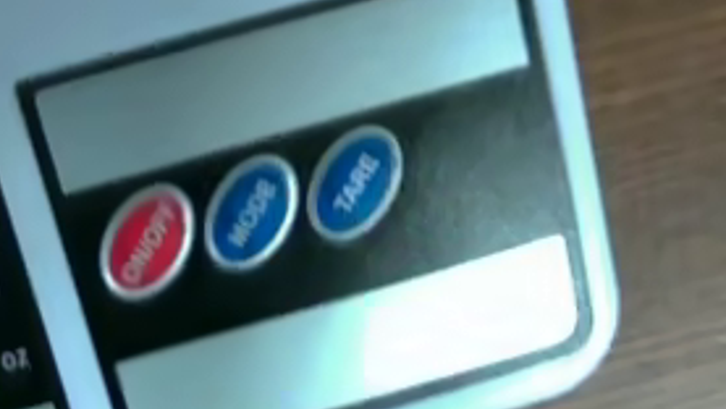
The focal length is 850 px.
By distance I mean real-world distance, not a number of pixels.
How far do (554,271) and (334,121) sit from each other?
38mm

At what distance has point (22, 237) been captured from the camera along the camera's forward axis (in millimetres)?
106

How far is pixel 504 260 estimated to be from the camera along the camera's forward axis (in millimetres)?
125

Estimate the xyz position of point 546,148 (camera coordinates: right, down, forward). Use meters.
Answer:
(0.024, -0.007, 0.125)

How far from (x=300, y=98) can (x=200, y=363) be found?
0.038m

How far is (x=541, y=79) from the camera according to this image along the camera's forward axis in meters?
0.124

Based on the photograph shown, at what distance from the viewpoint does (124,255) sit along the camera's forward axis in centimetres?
11.0

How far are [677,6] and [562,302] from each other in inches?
2.19

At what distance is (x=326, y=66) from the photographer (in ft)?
0.379

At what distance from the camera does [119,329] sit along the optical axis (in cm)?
11.0

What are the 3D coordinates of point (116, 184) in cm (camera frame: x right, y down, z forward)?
(-3.2, -0.3, 10.9)

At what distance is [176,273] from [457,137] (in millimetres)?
42

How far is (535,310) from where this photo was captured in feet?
0.416

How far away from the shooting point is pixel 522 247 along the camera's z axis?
0.125 metres

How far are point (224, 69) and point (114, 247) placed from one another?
2.8 cm

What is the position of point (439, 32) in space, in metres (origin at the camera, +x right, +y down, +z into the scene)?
(0.009, -0.023, 0.119)

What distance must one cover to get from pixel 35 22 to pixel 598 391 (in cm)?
10.4

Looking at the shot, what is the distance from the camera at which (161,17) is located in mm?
109
